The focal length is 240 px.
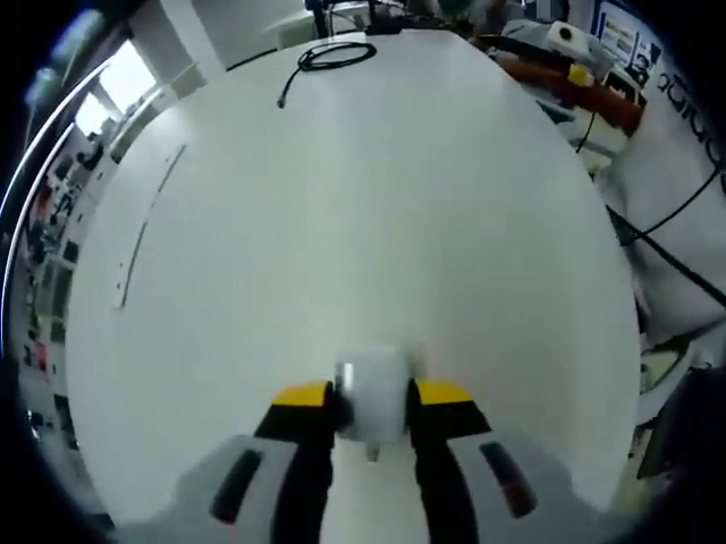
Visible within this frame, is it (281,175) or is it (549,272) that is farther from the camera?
(281,175)

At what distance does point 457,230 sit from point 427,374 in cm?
9.9

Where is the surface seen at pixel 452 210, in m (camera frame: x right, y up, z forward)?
(0.062, 0.045, 0.165)

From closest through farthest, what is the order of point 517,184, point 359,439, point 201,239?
point 359,439
point 517,184
point 201,239

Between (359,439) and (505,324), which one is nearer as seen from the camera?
(359,439)

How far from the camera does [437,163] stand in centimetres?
18.3

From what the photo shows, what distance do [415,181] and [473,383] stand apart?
0.499 ft

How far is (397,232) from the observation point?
165 mm

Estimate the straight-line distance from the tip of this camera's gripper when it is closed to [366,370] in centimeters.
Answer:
2.7

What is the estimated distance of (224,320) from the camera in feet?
0.528

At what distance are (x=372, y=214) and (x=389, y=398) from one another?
0.126 m

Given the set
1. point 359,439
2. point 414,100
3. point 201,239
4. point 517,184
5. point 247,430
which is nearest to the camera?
point 359,439

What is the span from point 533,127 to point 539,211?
0.447 feet

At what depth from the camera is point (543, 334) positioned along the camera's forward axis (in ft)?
0.406

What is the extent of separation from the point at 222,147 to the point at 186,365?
273 millimetres

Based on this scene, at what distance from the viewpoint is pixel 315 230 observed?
175 millimetres

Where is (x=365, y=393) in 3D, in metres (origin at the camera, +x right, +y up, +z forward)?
(-0.001, -0.053, 0.093)

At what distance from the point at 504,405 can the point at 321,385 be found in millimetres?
112

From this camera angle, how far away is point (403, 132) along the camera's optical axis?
0.204 m

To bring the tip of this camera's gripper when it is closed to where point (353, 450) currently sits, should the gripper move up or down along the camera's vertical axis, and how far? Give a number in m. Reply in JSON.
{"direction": "down", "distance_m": 0.062}

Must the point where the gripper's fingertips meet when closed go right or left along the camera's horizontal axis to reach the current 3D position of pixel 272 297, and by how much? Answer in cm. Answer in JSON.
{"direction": "left", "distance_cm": 6.5}

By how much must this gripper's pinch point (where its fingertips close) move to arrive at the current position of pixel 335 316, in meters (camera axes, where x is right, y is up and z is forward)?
(-0.018, 0.021, 0.026)

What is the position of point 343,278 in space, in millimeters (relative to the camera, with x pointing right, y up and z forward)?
(-16, -5, 159)

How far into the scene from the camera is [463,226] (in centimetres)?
16.0

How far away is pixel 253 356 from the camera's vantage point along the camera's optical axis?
14.8 centimetres

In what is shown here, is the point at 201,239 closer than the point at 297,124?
Yes

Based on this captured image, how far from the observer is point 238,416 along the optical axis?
5.23 inches
